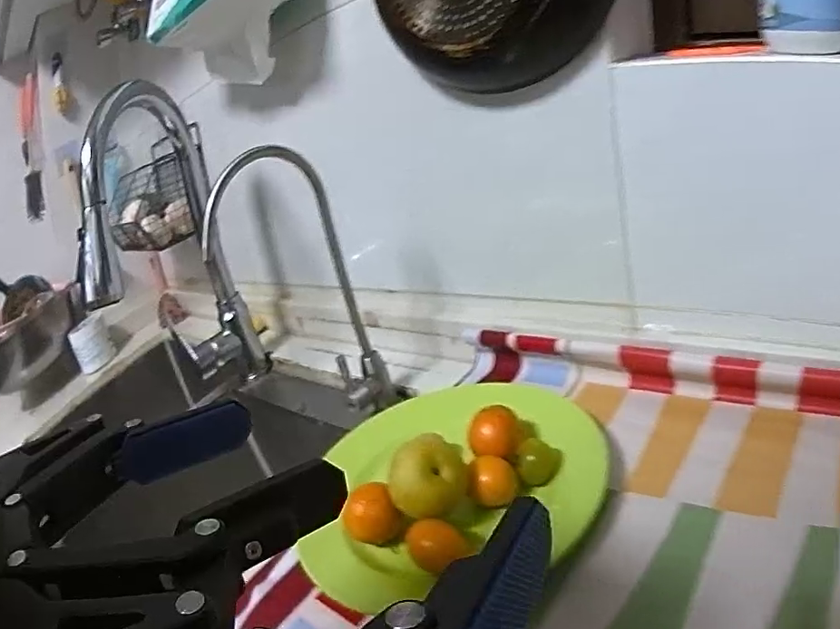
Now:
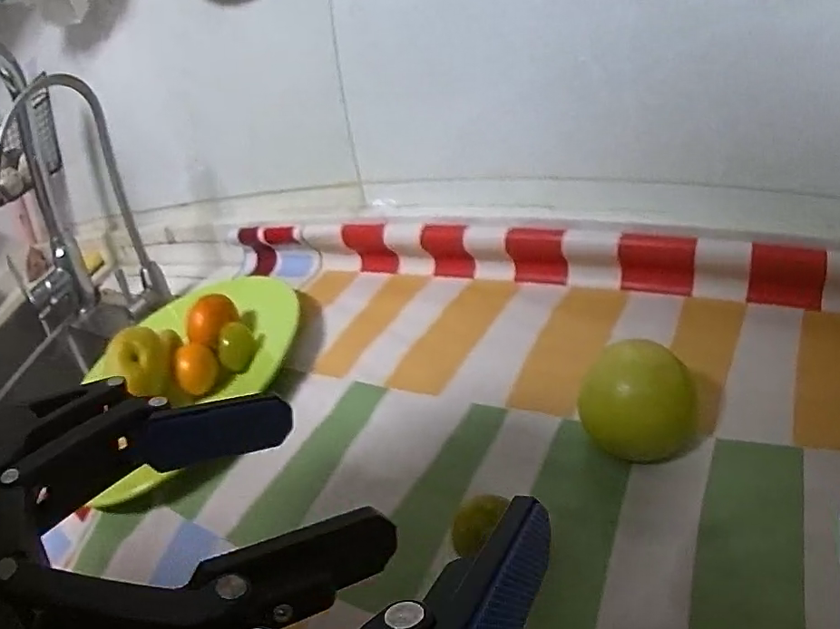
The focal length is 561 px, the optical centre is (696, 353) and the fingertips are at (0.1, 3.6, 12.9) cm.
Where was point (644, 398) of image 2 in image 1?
out of view
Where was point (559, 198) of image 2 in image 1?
[837, 342]
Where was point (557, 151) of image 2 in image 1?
out of view
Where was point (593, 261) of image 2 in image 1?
out of view
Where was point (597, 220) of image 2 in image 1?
out of view
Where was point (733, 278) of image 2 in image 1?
out of view
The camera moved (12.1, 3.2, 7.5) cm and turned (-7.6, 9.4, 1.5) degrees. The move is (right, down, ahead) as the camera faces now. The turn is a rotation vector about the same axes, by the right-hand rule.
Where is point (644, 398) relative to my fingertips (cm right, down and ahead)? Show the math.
Match in image 1: out of view, so can't triangulate
Estimated depth: about 21.3 cm
Right of the camera = (x - centre x) * depth / focal length = (644 - 696) * 21.3 / 561 = -2.0 cm
Down from the camera = (y - centre y) * depth / focal length = (398 - 353) * 21.3 / 561 = 1.7 cm
From the fingertips = (right, down, depth) - fingertips = (-2.0, 1.7, 21.3) - (0.1, 3.6, 12.9) = (-2.1, -1.9, 8.4) cm
Between the fingers? no
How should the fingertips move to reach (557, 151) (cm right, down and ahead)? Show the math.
Match in image 1: out of view, so can't triangulate
Estimated depth: about 31.1 cm
Right of the camera: about -8.3 cm
Down from the camera: about -12.0 cm
From the fingertips = (right, down, depth) - fingertips = (-8.3, -12.0, 31.1) - (0.1, 3.6, 12.9) = (-8.4, -15.6, 18.2) cm
Between the fingers? no
